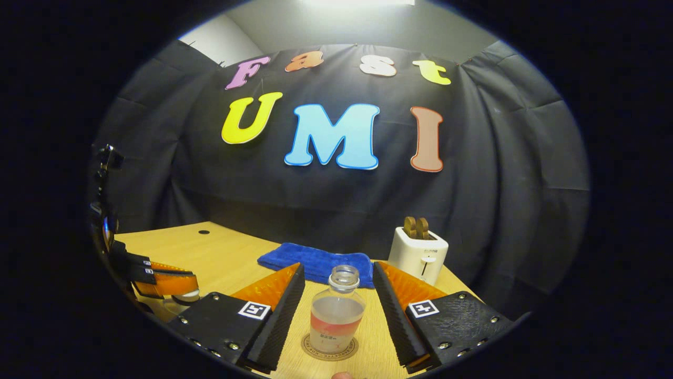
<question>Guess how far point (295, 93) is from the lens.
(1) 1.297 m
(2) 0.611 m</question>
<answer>(2) 0.611 m</answer>
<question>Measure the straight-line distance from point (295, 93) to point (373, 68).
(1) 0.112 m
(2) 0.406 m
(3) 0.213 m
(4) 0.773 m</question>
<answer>(2) 0.406 m</answer>
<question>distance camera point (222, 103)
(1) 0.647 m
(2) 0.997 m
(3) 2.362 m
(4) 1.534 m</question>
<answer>(1) 0.647 m</answer>
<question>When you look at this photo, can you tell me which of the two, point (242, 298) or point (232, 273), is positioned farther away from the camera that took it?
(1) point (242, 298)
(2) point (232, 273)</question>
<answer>(2) point (232, 273)</answer>
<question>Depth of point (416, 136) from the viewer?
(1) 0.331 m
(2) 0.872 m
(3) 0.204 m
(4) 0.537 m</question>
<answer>(4) 0.537 m</answer>
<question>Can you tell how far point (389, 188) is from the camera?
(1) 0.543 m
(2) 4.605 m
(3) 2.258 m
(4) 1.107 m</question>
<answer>(1) 0.543 m</answer>
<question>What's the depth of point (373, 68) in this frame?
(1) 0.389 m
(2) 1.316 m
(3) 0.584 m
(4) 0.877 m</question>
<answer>(3) 0.584 m</answer>
